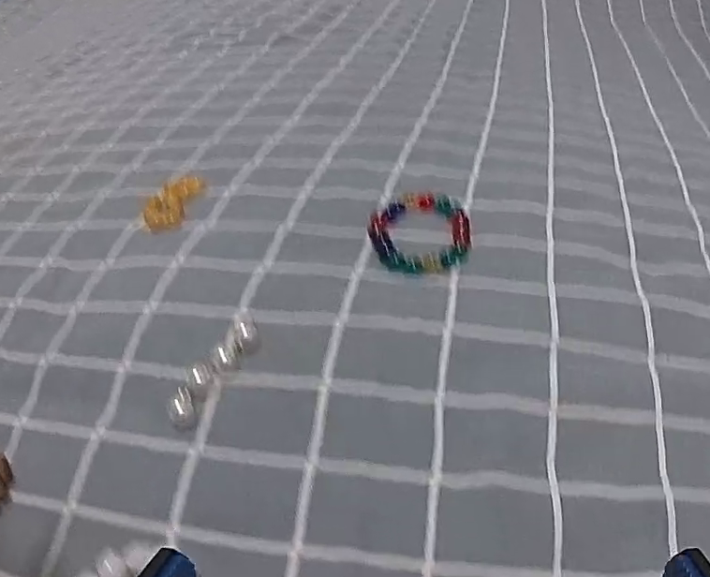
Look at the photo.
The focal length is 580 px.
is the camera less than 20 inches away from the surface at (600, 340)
Yes.

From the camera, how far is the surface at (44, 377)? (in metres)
0.262

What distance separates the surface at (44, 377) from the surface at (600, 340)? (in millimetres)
276

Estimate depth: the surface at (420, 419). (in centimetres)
23.1

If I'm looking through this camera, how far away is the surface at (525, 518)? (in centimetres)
19.8

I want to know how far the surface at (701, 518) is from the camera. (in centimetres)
18.8

